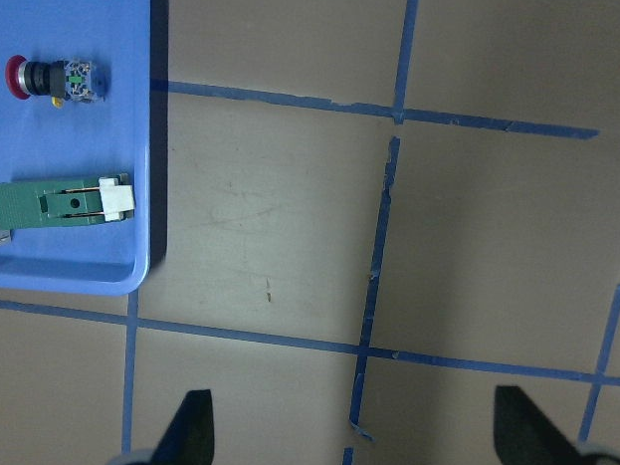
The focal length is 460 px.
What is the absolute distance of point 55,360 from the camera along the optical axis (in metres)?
0.493

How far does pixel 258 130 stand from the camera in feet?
1.436

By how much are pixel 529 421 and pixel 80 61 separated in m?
0.437

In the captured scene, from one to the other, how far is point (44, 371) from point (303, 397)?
27.9 cm

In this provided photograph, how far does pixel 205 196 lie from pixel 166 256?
0.074 metres

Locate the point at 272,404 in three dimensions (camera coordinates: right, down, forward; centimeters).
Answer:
(-4.0, 18.3, 49.0)

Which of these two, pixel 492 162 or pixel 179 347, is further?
pixel 179 347

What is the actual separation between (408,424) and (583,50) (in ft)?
1.311

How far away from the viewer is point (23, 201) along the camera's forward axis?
1.408ft

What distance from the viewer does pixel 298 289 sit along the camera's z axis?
1.525 ft

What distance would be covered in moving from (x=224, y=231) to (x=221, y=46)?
0.173 metres

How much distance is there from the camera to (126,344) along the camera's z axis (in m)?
0.486

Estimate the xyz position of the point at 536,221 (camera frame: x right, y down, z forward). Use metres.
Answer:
(0.217, -0.010, 0.439)

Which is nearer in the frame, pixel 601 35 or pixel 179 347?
pixel 601 35

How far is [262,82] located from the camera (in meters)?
0.429

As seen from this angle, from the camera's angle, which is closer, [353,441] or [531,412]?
[531,412]

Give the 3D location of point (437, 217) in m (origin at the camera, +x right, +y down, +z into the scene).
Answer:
(0.123, -0.014, 0.444)

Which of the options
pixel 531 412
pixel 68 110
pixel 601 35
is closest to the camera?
pixel 531 412

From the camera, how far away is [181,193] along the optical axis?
17.82 inches

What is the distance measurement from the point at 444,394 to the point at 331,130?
0.293 m

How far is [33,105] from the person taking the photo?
444mm

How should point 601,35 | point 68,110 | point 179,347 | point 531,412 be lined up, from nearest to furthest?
1. point 531,412
2. point 601,35
3. point 68,110
4. point 179,347

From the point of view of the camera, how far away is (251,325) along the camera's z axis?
475 mm
